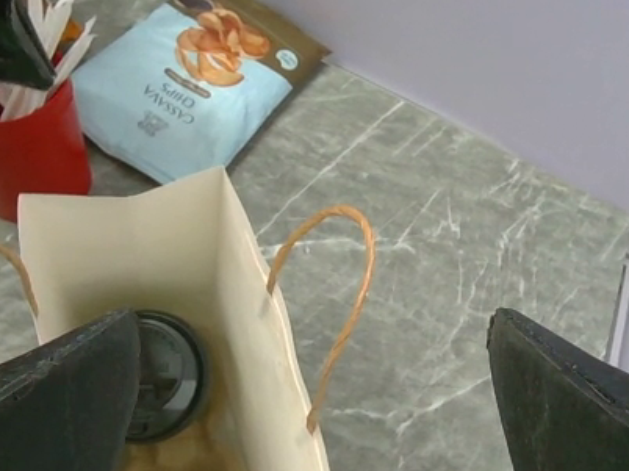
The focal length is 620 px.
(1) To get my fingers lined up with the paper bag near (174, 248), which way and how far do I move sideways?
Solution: left by 9.9 centimeters
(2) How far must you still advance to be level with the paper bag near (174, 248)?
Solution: 16.5 centimeters
